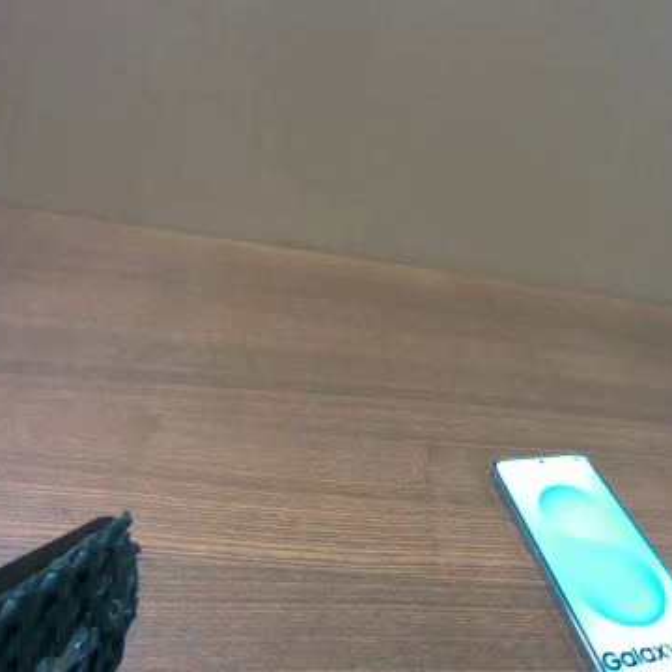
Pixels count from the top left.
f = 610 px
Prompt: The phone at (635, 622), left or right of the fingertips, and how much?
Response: Right: 10.2 cm

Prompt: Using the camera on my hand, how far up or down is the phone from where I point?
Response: Down: 18.1 cm

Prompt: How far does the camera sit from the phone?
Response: 29.3 cm

